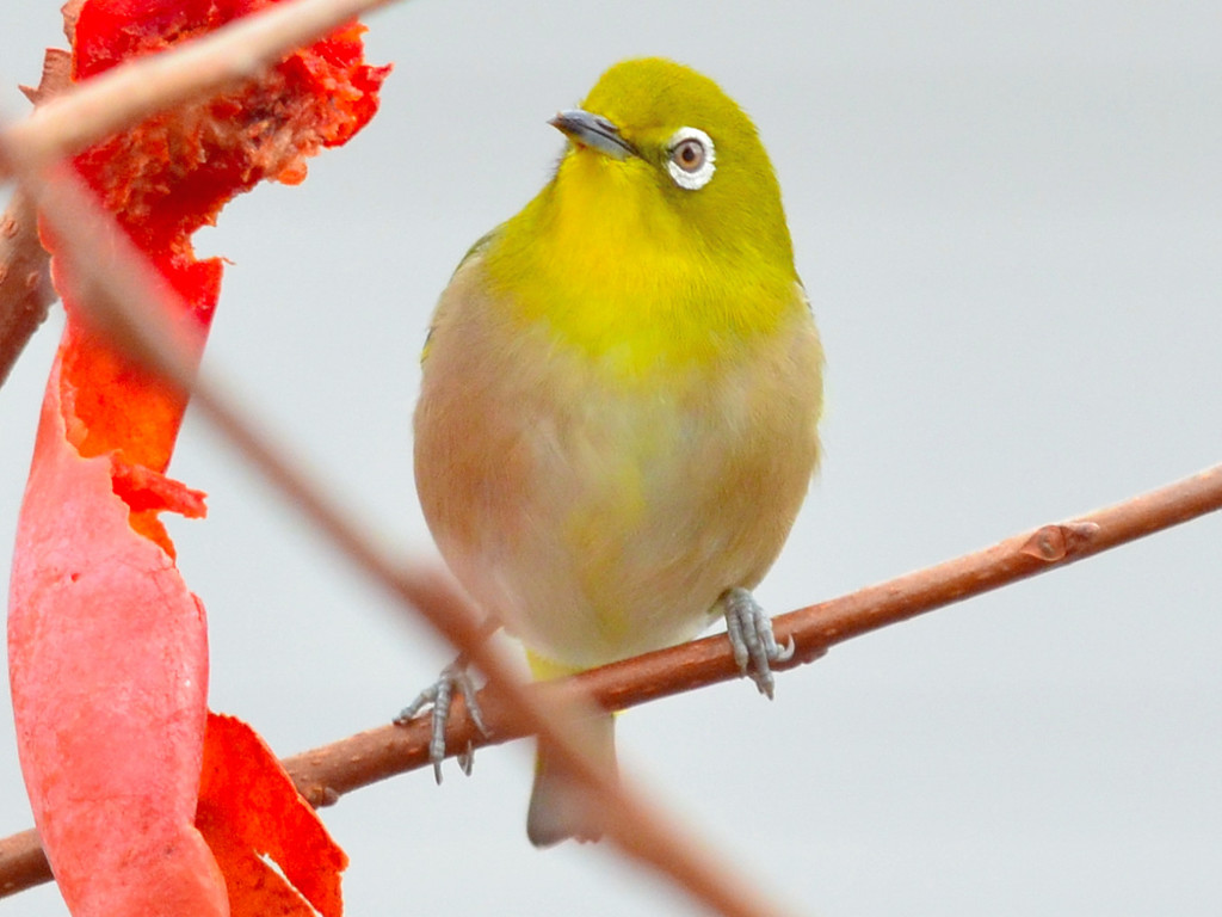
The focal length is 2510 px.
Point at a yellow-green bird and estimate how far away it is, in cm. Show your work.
Position in the image: (623, 395)
Edges: (562, 835), (672, 65)
Size in pixels = sqrt((672 - 562)**2 + (835 - 65)**2) = 778 px
Physical size ~ 9.1 cm
Depth = focal length * physical size / size in pixels = 2510 * 9.1 / 778 = 29.4 cm
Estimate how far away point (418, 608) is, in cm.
13.1
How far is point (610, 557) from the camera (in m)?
0.30
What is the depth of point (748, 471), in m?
0.29
